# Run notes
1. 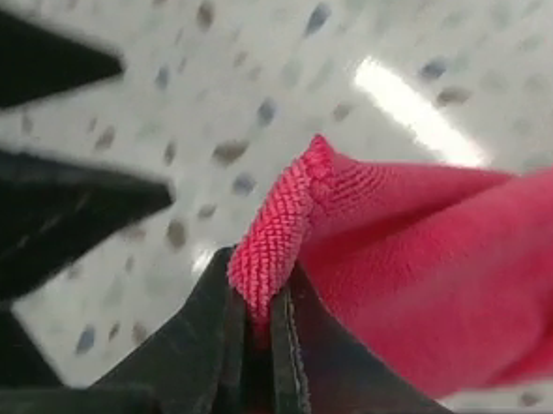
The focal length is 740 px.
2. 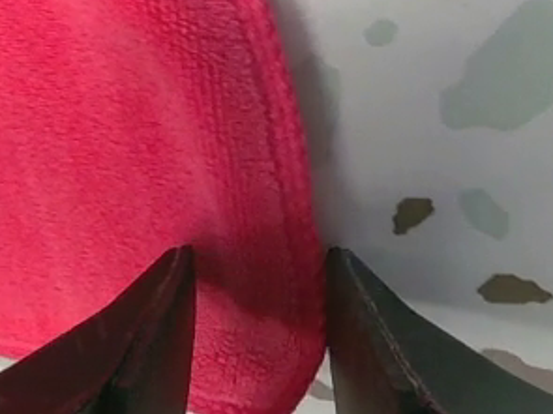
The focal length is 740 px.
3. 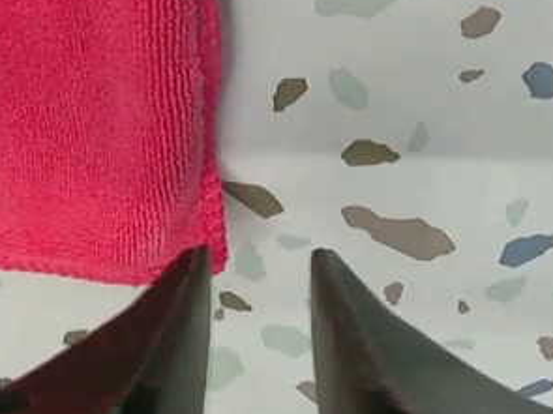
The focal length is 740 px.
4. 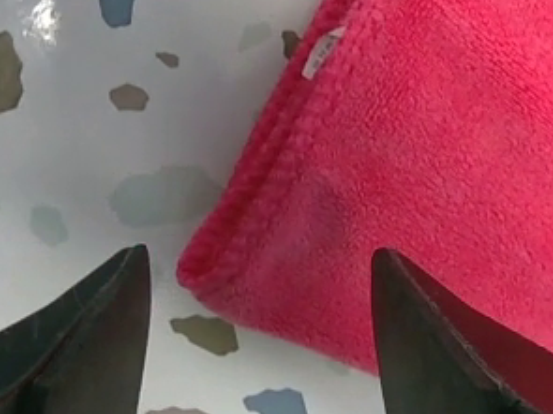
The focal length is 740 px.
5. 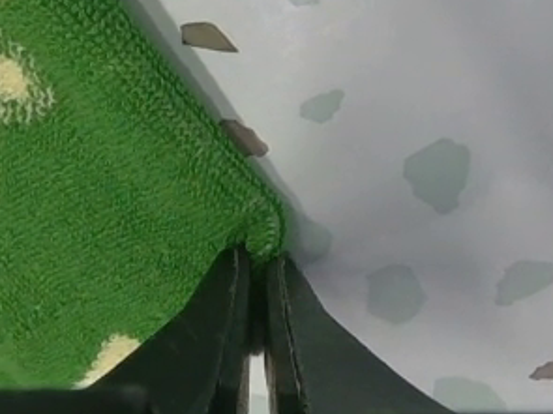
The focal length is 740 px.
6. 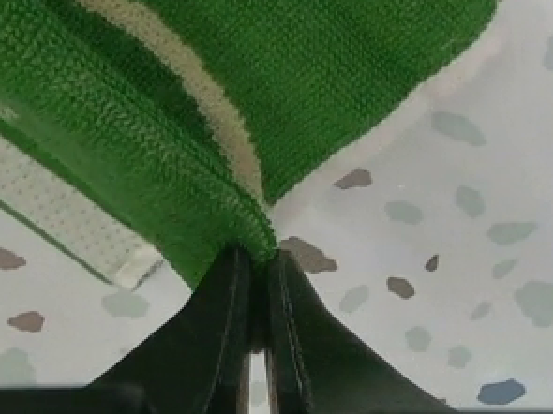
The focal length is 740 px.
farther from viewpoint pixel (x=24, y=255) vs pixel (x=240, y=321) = pixel (x=24, y=255)
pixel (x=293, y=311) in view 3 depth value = 8.3 inches
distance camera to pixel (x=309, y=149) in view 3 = 6.9 inches
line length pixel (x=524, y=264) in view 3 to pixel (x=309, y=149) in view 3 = 2.6 inches
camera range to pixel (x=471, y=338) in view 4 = 3.8 inches
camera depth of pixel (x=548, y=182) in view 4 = 6.6 inches
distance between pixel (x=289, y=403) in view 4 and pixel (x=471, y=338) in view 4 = 4.7 inches
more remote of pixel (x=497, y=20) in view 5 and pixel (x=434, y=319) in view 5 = pixel (x=434, y=319) in view 5
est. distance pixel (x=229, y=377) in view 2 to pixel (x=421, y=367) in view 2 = 3.5 inches
